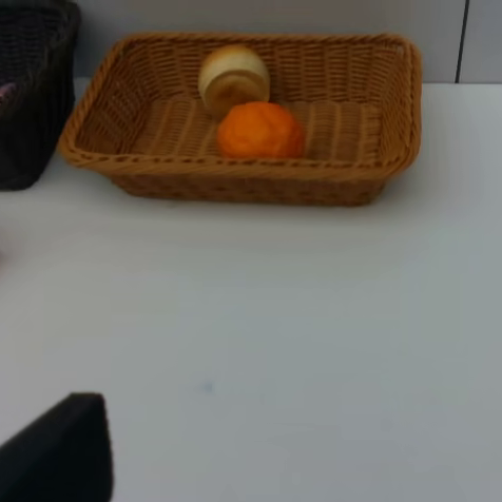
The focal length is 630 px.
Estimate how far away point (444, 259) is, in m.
0.507
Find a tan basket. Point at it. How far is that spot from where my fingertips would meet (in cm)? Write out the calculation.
Where the fingertips would meet: pixel (335, 420), depth ≈ 12.0 cm
Tan basket: pixel (240, 189), depth ≈ 53.9 cm
Forward = object depth - fingertip depth = 53.9 - 12.0 = 41.9 cm
Right of the fingertips ≈ -6.4 cm
Down from the fingertips ≈ -8.8 cm
Distance = √(forward² + right² + down²) = √(41.9² + (-6.4)² + (-8.8)²) = 43.3 cm
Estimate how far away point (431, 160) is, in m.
0.585
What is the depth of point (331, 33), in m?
0.630
